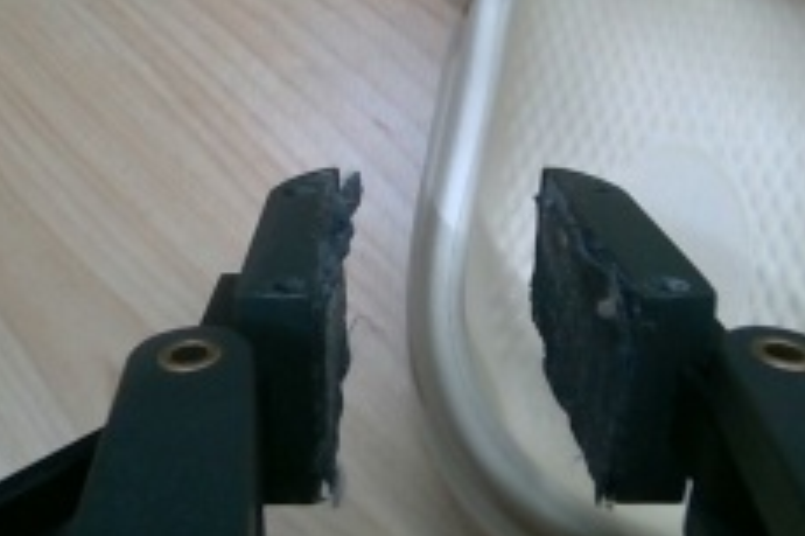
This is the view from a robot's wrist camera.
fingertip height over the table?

Roughly 4.9 cm

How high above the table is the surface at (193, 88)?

Roughly 0.0 cm

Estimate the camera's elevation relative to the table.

Roughly 15.3 cm

